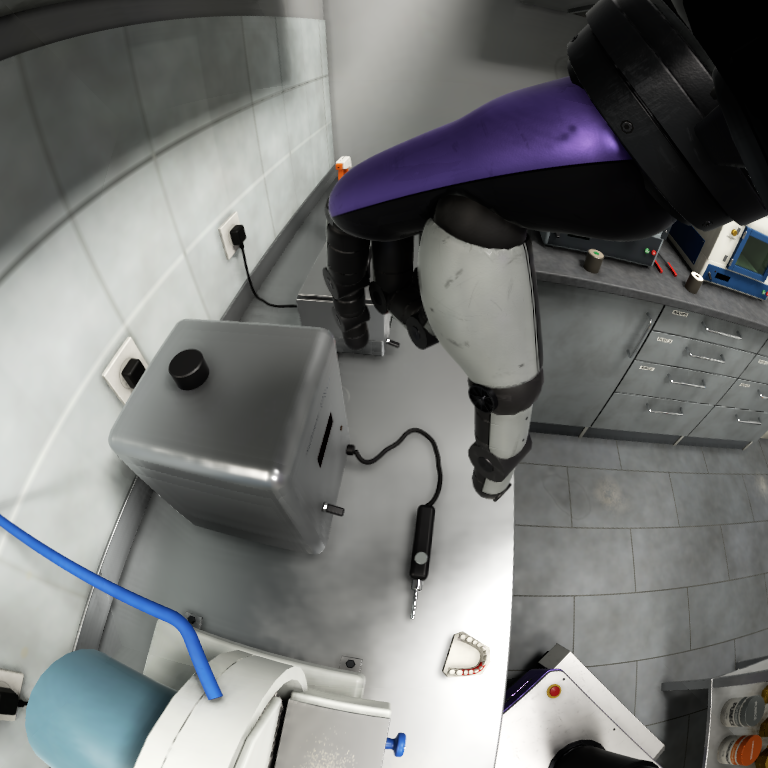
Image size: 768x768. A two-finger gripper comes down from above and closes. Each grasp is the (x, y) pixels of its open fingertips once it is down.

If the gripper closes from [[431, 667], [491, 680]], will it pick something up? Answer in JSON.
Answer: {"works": false, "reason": "slips"}

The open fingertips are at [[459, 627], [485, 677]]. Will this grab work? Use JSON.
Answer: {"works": true}

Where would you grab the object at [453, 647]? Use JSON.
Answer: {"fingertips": [[442, 643], [496, 662]]}

